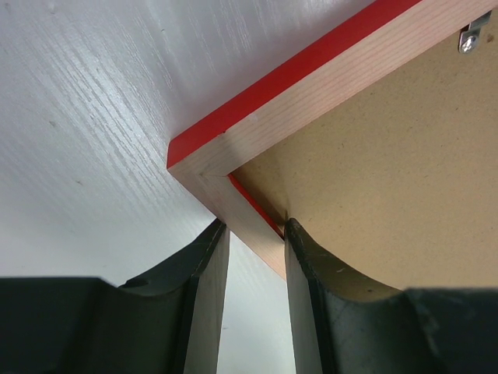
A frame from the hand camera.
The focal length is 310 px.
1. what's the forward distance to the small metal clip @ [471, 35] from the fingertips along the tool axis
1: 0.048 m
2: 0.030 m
2: 0.030 m
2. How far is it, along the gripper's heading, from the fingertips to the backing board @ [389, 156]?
0.018 m
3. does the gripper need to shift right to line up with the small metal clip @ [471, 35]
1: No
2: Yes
2: Yes
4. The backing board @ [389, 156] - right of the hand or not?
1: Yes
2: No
1: Yes
